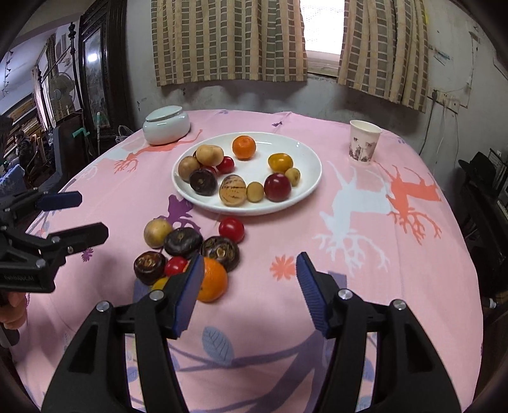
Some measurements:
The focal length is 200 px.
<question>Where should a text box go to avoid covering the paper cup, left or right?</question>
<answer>Left</answer>
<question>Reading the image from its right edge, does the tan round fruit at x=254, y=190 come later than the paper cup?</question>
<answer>Yes</answer>
